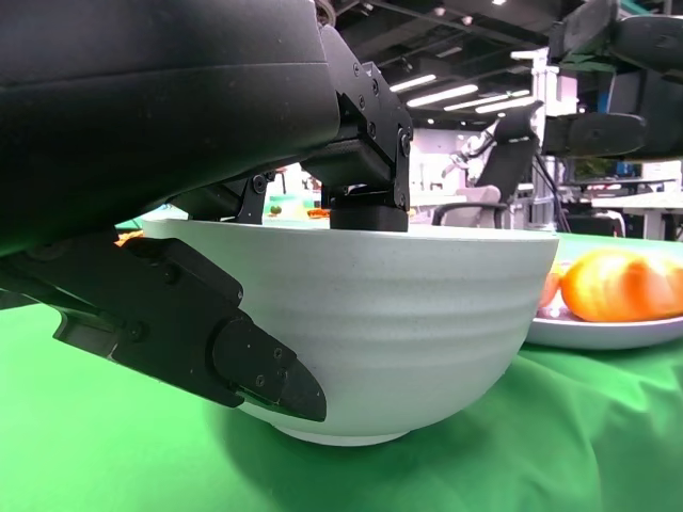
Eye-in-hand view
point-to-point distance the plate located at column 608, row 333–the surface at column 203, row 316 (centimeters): 26.3
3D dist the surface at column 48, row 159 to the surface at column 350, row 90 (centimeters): 8.6
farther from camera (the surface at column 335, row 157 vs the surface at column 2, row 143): surface at column 335, row 157
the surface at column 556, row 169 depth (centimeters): 280.2
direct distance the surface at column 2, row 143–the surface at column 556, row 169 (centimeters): 315.5
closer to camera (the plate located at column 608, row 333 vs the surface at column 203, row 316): surface at column 203, row 316
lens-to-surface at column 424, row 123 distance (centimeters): 677.5
